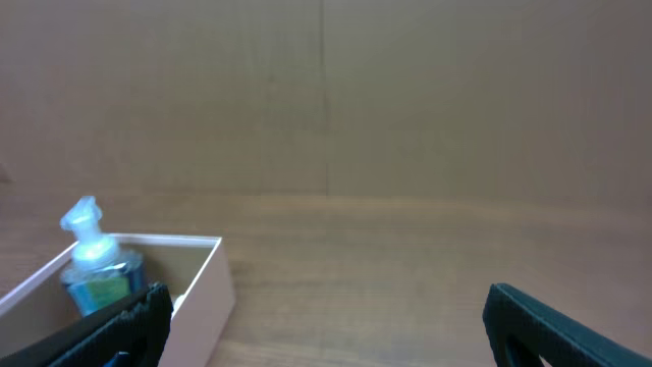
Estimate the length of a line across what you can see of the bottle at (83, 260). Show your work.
Actual span ~ 7.2 cm
Opposite edges: (60, 275), (116, 240)
Span in the image = sqrt((116 - 60)**2 + (275 - 240)**2) = 66 px
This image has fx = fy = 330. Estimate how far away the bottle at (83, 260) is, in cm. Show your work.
Depth = focal length * actual span / span in the image = 330 * 7.2 / 66 = 36.0 cm
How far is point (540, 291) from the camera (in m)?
0.44
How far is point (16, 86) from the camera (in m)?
0.71
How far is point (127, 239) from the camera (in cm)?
42.9
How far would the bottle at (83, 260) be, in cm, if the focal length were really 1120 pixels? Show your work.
Depth = focal length * actual span / span in the image = 1120 * 7.2 / 66 = 122.2 cm
